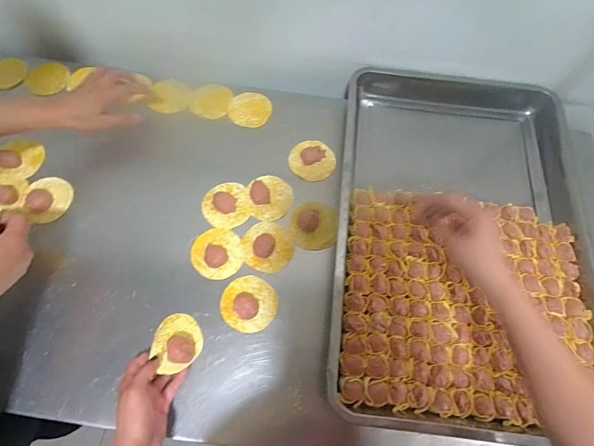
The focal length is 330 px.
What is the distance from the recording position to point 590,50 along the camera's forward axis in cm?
56.9

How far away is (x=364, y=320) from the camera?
470mm

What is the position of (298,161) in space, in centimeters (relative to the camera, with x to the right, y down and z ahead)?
(0.3, -11.1, 59.6)

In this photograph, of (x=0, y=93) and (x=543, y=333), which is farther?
(x=0, y=93)

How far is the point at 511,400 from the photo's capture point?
0.432 meters

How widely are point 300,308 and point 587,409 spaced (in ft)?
1.079

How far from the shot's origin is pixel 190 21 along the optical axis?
2.591ft

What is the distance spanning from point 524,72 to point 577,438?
668 mm

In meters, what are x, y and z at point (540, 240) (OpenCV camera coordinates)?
(0.385, 0.027, 0.520)

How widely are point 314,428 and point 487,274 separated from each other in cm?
29.6

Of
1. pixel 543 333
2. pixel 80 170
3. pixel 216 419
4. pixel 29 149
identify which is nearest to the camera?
pixel 543 333

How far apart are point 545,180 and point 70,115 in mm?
795

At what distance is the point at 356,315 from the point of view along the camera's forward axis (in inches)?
18.52

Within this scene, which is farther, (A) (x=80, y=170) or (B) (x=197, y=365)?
(A) (x=80, y=170)

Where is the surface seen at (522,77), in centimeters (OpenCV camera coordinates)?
(46.6, -30.0, 68.0)

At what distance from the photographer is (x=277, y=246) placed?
1.756 ft

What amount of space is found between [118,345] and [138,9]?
70.1cm

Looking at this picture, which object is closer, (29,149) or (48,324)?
(48,324)

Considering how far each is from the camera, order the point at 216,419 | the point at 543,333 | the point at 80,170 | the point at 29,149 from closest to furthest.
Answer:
the point at 543,333 < the point at 216,419 < the point at 29,149 < the point at 80,170

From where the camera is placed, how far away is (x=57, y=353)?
465mm

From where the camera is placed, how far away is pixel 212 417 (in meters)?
0.443

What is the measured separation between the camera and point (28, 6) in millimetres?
627

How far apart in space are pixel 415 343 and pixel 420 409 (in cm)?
8.1
